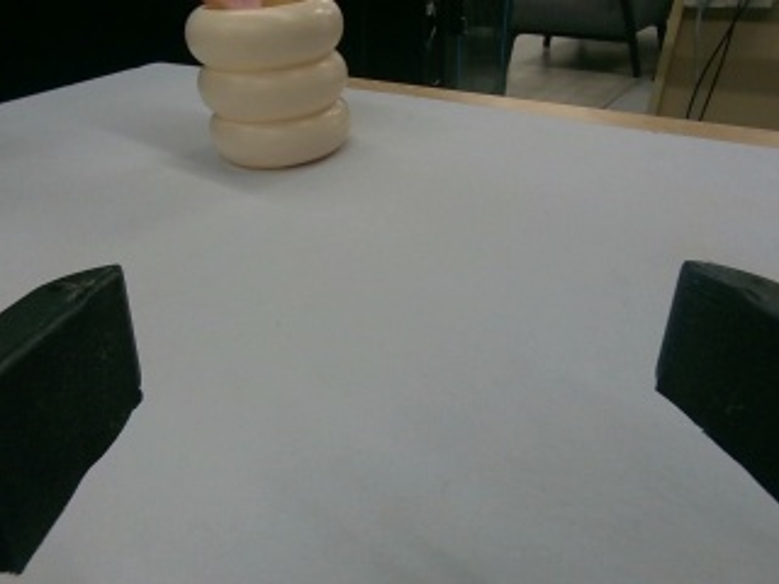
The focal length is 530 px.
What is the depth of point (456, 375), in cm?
19.4
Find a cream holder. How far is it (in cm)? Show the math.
Location: (271, 76)
Opposite edges: (201, 88), (344, 80)
Size in the image = sqrt((344 - 201)^2 + (88 - 80)^2) = 143 px
Actual size: about 9.4 cm
Depth = focal length * actual size / size in the image = 530 * 9.4 / 143 = 34.8 cm
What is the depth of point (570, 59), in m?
3.42
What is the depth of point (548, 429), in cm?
17.2
